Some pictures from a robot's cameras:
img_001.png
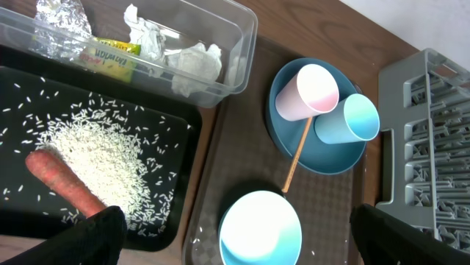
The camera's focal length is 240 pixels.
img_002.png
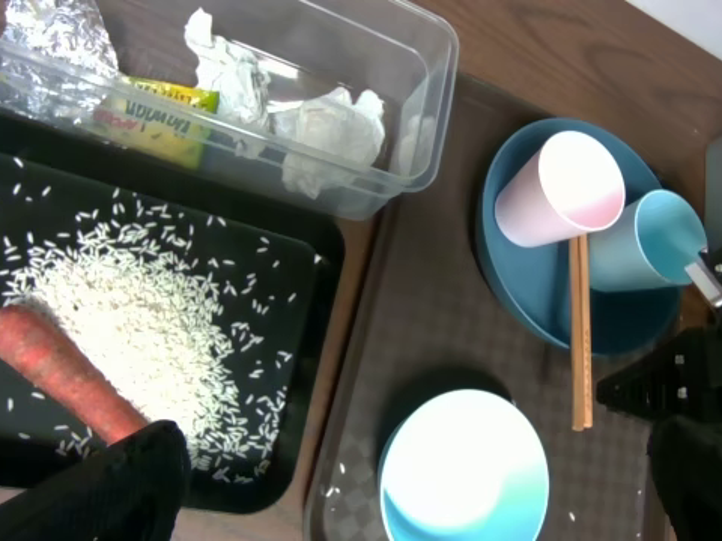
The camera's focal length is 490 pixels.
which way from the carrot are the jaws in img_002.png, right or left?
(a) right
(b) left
a
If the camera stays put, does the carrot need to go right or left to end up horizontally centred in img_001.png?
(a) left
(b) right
b
